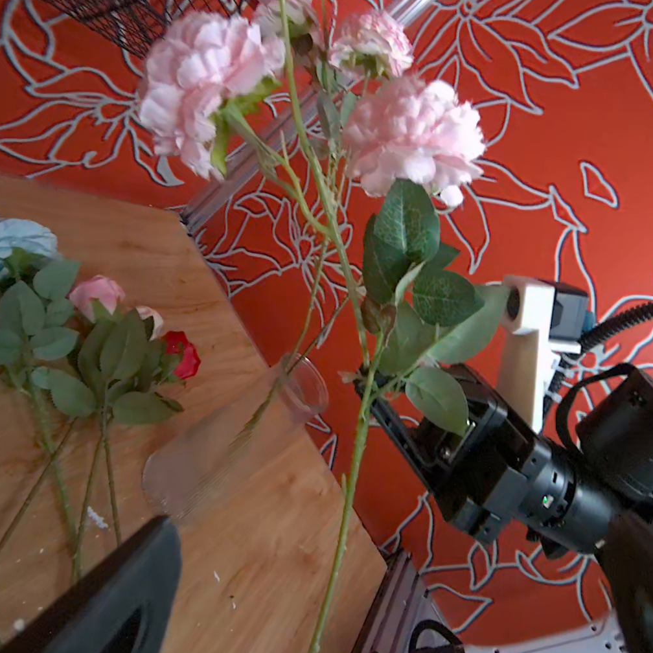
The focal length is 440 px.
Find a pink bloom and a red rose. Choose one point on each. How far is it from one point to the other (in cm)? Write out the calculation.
Pink bloom: at (411, 135), depth ≈ 21.6 cm
Red rose: at (179, 345), depth ≈ 55.8 cm
Gap across the image ≈ 31.4 cm
Depth gap = 55.8 - 21.6 = 34.2 cm
Straight-line distance = sqrt(gap across the image^2 + depth gap^2) = sqrt(31.4^2 + 34.2^2) = 46.4 cm
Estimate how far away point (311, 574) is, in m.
0.576
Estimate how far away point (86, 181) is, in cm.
67.4
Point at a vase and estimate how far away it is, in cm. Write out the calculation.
Location: (221, 451)
Opposite edges: (151, 503), (320, 375)
Apparent size = sqrt((320 - 151)^2 + (503 - 375)^2) = 212 px
Actual size ≈ 21.5 cm
Depth = focal length * actual size / apparent size = 440 * 21.5 / 212 = 44.6 cm
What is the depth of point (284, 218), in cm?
86.1
